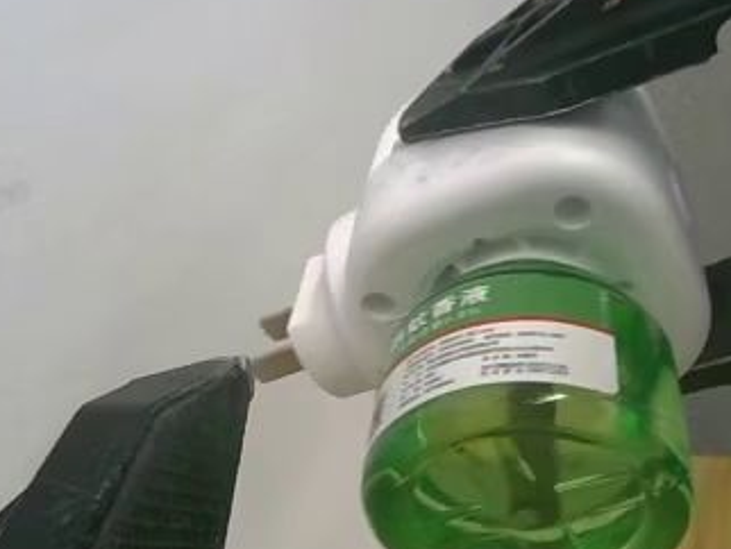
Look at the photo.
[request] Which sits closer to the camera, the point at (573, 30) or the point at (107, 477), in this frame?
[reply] the point at (107, 477)
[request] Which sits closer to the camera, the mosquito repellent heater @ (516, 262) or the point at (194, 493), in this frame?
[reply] the point at (194, 493)
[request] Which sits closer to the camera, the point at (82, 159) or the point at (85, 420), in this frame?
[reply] the point at (85, 420)
